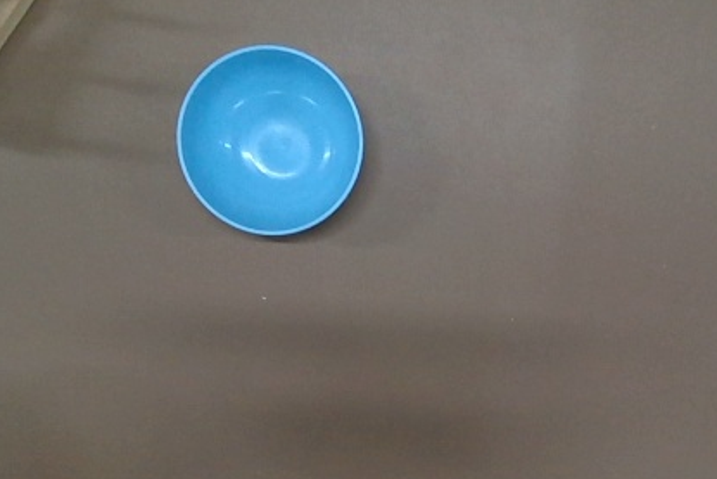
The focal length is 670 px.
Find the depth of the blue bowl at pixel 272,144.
About 524 mm from the camera.

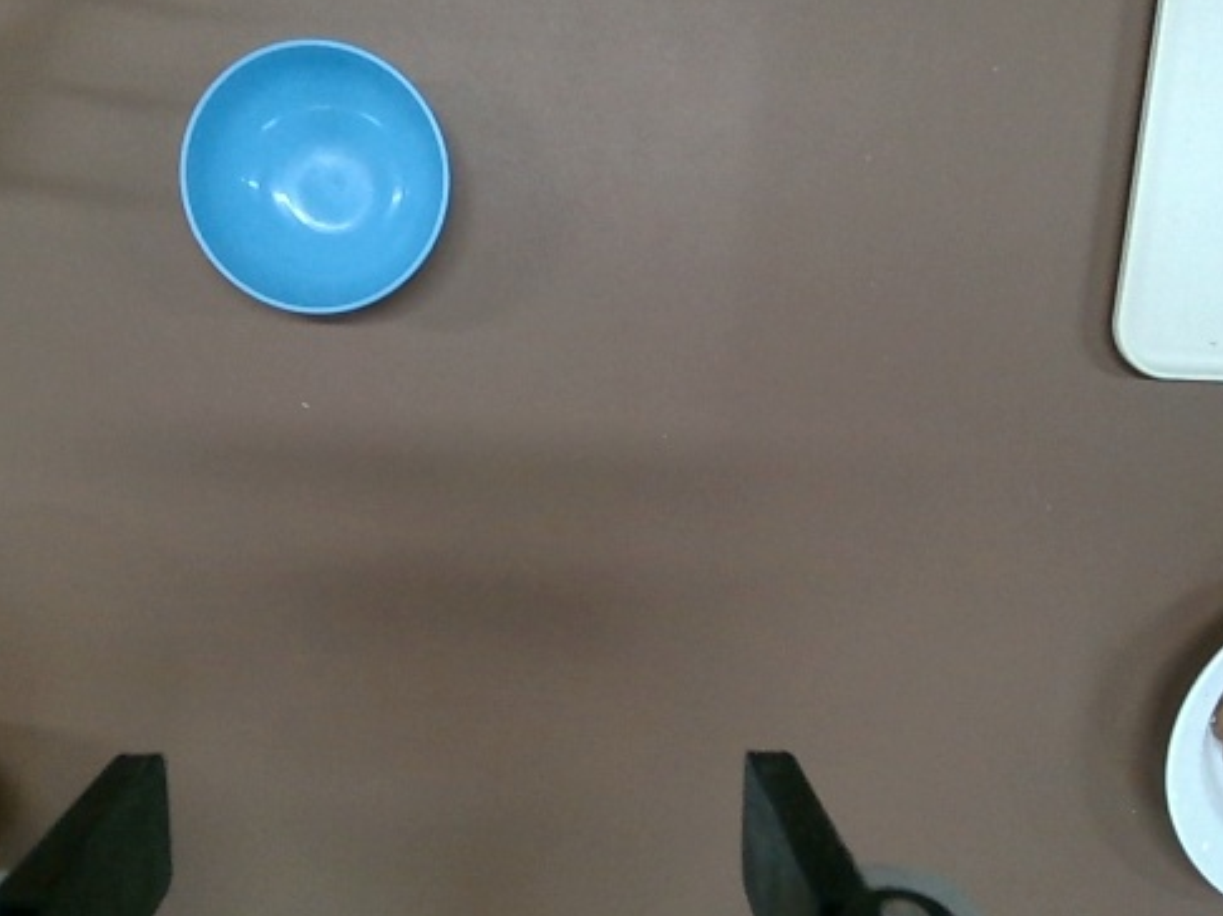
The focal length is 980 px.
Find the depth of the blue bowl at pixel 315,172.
About 526 mm from the camera.

